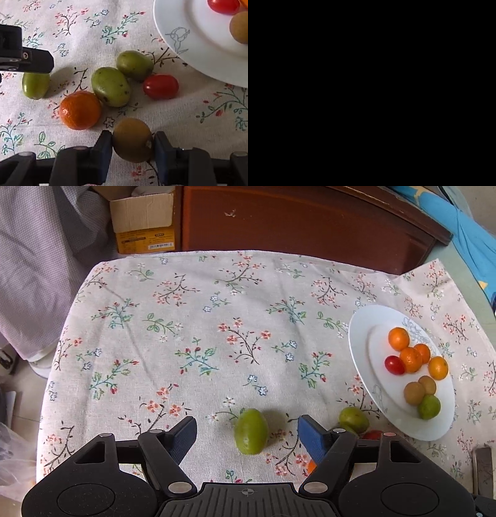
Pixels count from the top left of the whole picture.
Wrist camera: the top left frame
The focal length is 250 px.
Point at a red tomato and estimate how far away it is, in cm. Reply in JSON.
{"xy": [161, 86], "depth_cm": 18.4}
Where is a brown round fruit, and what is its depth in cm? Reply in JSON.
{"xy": [132, 140], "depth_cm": 13.3}
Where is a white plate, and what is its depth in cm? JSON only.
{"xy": [179, 14], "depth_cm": 22.8}
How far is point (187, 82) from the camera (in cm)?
19.3
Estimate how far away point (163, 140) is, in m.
0.121
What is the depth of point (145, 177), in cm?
15.8
